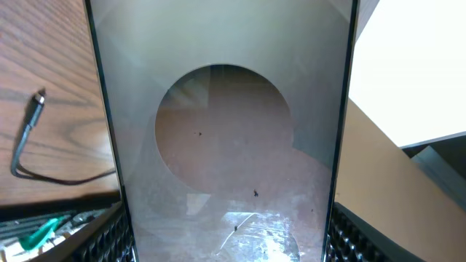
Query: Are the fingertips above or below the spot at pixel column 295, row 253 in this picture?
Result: above
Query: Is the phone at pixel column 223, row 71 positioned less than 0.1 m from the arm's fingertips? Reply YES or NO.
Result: YES
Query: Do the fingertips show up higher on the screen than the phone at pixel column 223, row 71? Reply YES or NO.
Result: NO
